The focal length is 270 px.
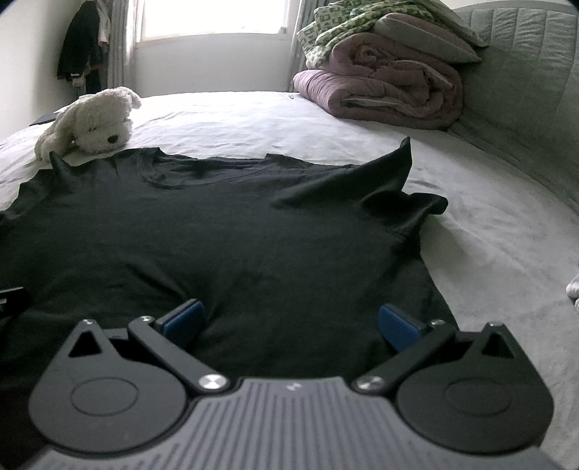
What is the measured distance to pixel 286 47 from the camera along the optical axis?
5.965 ft

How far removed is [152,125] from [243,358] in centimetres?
61.1

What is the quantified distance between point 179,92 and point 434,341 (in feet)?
8.113

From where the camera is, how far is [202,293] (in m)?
0.160

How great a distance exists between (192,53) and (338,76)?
5.758 feet

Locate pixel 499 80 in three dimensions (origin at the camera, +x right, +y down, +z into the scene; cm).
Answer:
(68.2, -52.6, 57.5)

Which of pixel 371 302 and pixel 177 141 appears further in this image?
pixel 177 141

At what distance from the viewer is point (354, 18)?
0.661m

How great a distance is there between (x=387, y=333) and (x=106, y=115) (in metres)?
0.520

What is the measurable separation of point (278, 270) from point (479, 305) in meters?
0.155

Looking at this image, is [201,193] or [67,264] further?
[201,193]

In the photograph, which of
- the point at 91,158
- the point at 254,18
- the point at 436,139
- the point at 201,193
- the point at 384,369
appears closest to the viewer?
the point at 384,369

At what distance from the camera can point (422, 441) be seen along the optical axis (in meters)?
0.037

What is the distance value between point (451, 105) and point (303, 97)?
61.7cm

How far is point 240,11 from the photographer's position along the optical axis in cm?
167.2

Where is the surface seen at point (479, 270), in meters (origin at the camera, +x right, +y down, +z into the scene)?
(0.168, 0.028, 0.201)

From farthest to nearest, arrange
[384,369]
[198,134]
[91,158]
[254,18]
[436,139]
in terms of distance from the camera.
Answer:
[254,18], [436,139], [198,134], [91,158], [384,369]

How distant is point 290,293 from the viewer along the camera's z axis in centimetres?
16.7

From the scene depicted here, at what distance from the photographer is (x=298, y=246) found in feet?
0.678

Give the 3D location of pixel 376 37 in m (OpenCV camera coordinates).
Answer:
(0.264, -0.640, 0.644)

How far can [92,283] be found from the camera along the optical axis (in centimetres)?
15.1

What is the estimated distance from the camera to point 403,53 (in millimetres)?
672

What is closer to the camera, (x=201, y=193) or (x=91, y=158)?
(x=201, y=193)
